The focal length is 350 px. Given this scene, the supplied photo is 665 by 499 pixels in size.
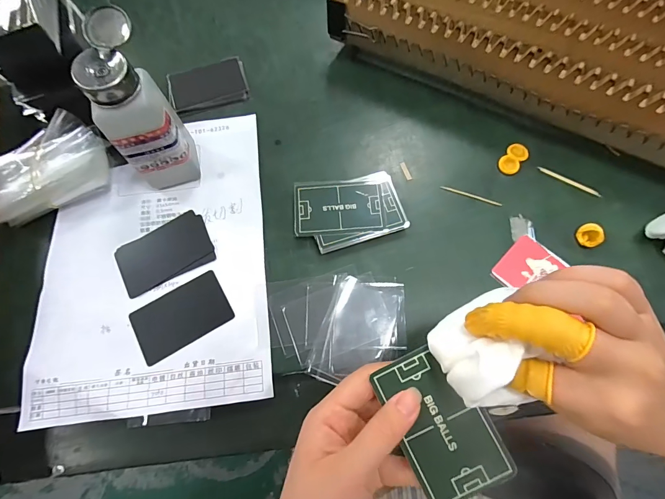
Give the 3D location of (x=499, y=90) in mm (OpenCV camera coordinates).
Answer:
(171, -163, 355)

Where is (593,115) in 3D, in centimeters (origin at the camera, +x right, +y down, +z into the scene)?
(24.7, -12.7, 32.6)

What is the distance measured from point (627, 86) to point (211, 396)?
440 millimetres

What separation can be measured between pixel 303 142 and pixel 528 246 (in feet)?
0.825

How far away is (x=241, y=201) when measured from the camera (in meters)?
0.352

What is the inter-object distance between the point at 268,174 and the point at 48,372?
260 millimetres

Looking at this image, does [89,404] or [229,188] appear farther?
[229,188]

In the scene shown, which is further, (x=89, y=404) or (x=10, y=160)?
(x=10, y=160)

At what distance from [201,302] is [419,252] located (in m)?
0.208

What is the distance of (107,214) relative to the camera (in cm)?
34.9

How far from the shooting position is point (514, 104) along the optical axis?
35.9 centimetres

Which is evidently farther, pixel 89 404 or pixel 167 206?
pixel 167 206

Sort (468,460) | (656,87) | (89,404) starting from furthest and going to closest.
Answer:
(656,87), (89,404), (468,460)

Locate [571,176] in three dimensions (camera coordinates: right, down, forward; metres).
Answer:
(0.248, -0.075, 0.358)

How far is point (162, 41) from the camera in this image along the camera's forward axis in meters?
0.414

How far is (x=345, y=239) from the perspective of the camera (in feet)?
1.069

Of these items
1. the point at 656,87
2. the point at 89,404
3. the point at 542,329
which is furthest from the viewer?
the point at 656,87

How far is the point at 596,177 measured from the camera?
1.170 ft

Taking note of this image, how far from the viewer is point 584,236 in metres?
0.328

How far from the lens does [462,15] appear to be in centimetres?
36.4

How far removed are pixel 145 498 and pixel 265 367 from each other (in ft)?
3.140

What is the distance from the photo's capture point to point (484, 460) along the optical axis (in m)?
0.199

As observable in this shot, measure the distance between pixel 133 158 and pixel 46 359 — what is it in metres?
0.187
